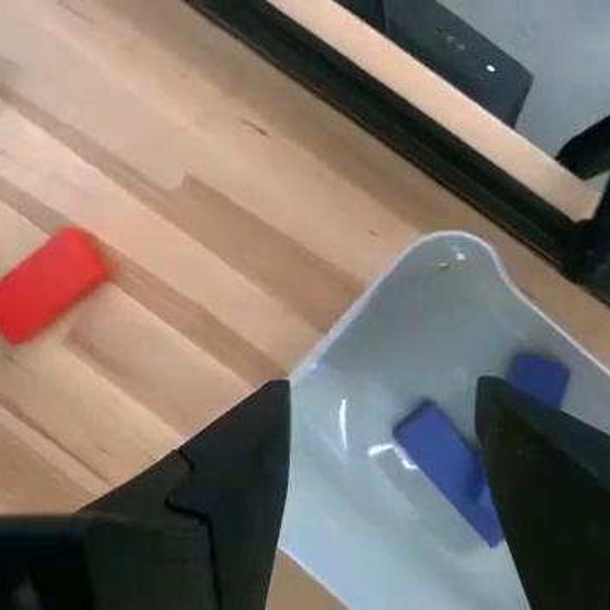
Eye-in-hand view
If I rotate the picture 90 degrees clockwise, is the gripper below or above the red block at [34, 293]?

below

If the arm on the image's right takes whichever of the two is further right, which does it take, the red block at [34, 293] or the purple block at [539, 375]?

the purple block

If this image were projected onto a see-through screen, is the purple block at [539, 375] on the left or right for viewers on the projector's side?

right

